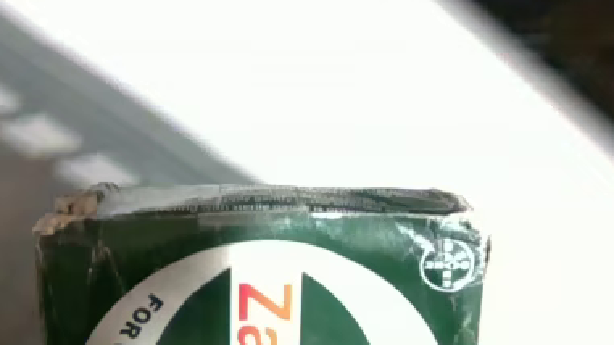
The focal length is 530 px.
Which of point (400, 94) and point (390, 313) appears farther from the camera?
point (400, 94)

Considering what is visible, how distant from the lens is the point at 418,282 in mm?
69

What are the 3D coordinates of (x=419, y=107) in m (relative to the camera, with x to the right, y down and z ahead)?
(0.093, -0.054, 0.452)

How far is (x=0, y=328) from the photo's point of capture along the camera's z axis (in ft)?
1.088

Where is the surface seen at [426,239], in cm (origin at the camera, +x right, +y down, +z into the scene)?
(1.5, 0.9, 6.9)

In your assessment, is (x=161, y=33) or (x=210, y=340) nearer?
(x=210, y=340)

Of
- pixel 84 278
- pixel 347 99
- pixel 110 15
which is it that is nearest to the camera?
pixel 84 278

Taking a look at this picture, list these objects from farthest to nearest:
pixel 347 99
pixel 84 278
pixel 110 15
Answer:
1. pixel 347 99
2. pixel 110 15
3. pixel 84 278

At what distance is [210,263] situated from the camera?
0.215 ft

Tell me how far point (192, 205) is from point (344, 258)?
0.068ft

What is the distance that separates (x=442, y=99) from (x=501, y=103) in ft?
0.172

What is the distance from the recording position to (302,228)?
0.067 meters

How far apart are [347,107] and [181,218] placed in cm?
38.4

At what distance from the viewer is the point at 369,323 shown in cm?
6.9

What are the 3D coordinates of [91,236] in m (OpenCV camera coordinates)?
(-0.027, 0.008, 0.063)

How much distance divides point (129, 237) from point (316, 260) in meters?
0.024

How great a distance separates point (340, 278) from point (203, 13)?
0.377 meters

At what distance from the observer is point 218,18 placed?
41.1 cm

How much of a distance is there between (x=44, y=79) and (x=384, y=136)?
0.886 feet

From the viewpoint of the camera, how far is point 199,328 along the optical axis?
6.6cm

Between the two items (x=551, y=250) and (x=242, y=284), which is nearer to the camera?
(x=242, y=284)

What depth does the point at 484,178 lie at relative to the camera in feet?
1.531

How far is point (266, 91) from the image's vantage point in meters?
0.425
